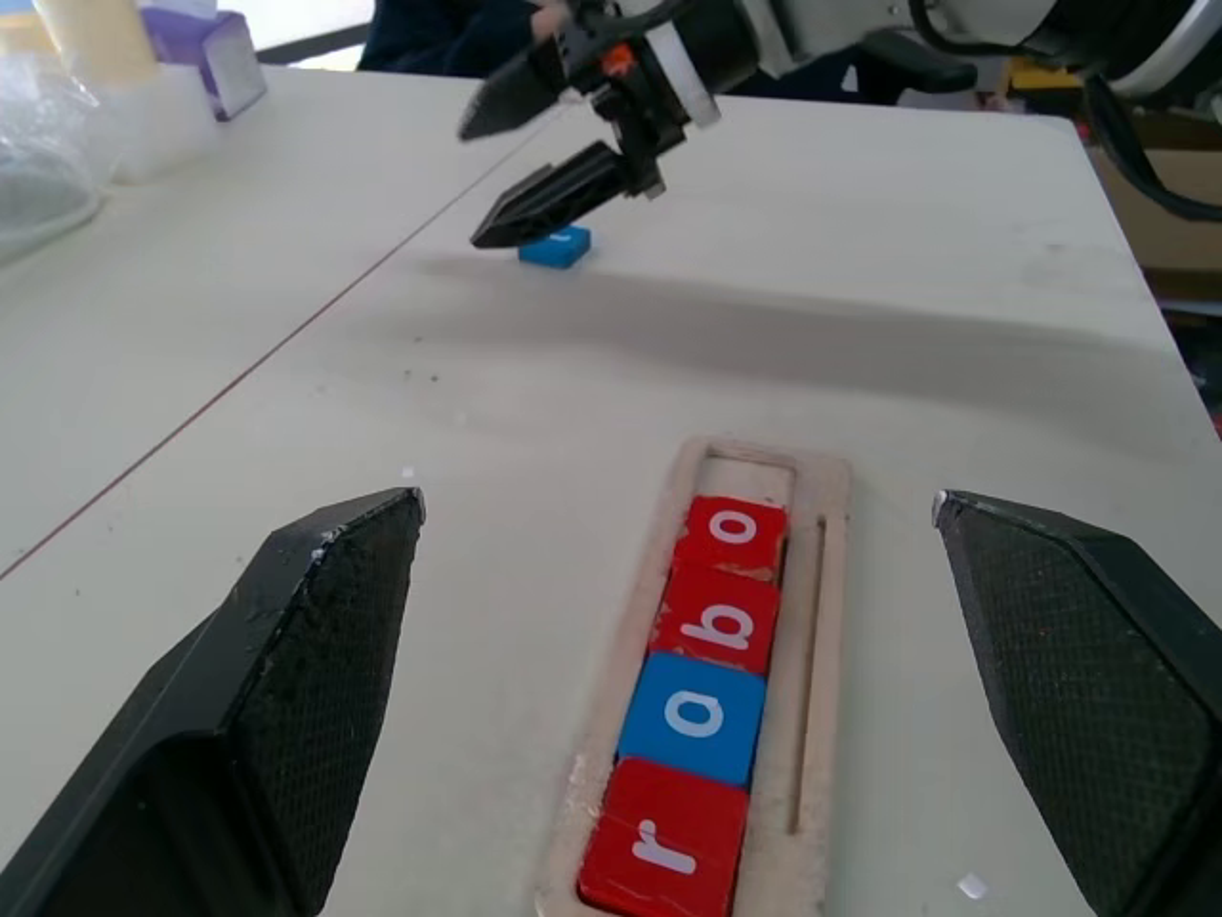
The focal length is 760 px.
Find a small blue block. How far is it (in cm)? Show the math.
Position in the image: (566, 253)
Endpoints: (530, 263), (590, 238)
Size in the image = sqrt((590 - 530)^2 + (263 - 238)^2) = 65 px
Real size ≈ 3.4 cm
Distance from the camera = focal length * real size / size in the image = 760 * 3.4 / 65 = 39.8 cm
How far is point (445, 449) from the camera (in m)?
0.271
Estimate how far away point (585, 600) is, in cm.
21.9
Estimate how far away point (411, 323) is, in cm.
33.7
